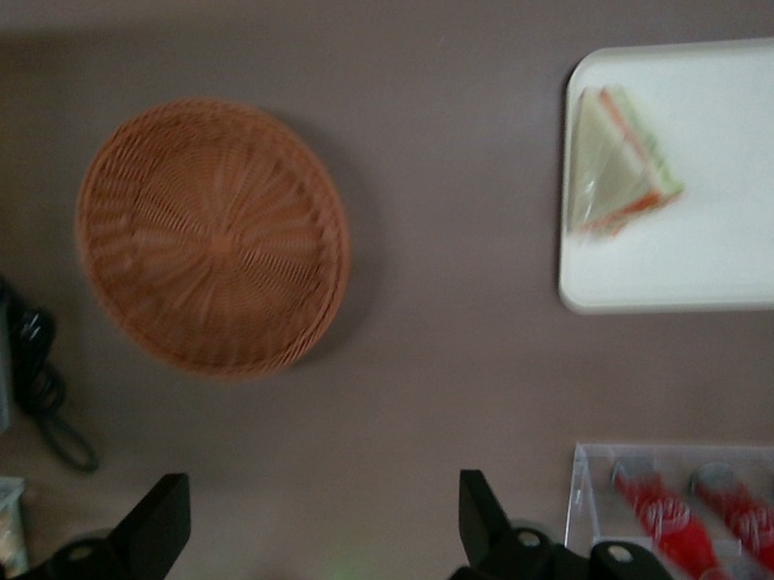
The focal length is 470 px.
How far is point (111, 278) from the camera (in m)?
0.506
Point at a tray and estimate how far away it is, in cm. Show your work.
Position in the image: (714, 260)
Endpoints: (666, 46), (666, 311)
Apparent size = 311 - 46 = 265 px
Physical size: about 26.7 cm
Depth = focal length * physical size / apparent size = 470 * 26.7 / 265 = 47.4 cm
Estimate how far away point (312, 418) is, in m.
0.571
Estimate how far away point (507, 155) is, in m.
0.495
